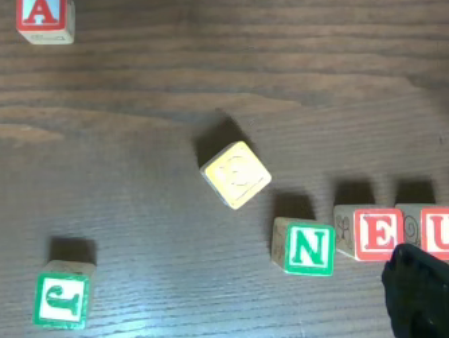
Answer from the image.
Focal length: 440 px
Could you tell me how far to the left or right the yellow cube near x=235, y=174 is from the fingers? In millimeters, please.
Answer:
right 36 mm
Should you shift left or right to be lined up with the green cube near x=301, y=241?
Answer:
right
How far does the yellow cube near x=235, y=174 lie from the point of view of this shot? In millimeters, please.
Answer:
261 mm
Work out how far the green cube near x=301, y=241 is from the camera's viewpoint. In millimeters, please.
Answer:
258 mm
